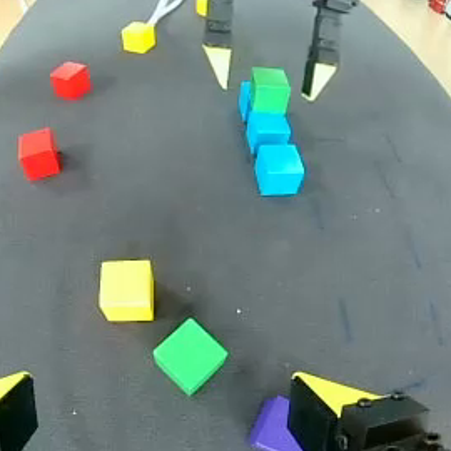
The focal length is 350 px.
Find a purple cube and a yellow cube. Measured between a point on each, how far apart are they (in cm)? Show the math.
Purple cube: at (278, 431), depth ~ 16.3 cm
Yellow cube: at (126, 291), depth ~ 20.7 cm
Difference in the image plane ~ 10.9 cm
Depth difference = 20.7 - 16.3 = 4.4 cm
Total distance = sqrt(difference in the image plane**2 + depth difference**2) = sqrt(10.9**2 + 4.4**2) = 11.8 cm
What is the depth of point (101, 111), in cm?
33.6
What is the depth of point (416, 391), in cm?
19.2
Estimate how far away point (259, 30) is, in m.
0.42
